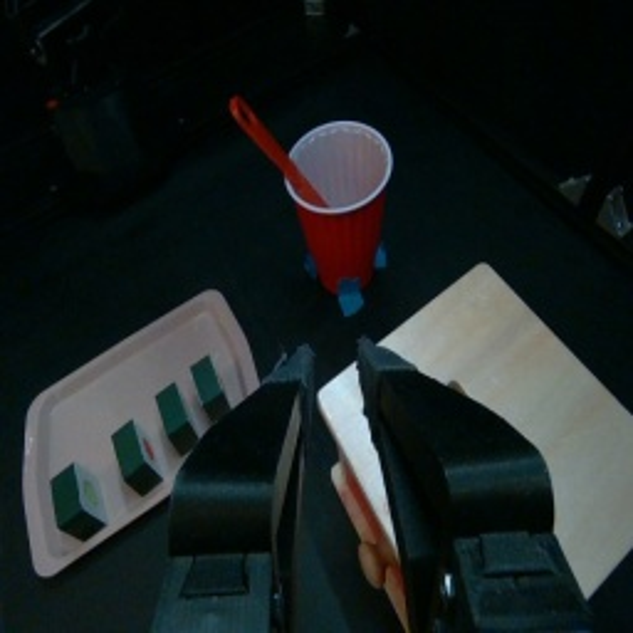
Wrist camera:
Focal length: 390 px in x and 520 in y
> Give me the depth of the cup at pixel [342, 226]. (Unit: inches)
approx. 13.7 in
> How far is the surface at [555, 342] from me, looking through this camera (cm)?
approx. 25.1 cm
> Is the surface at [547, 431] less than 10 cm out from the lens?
nope
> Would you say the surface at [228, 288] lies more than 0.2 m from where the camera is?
yep
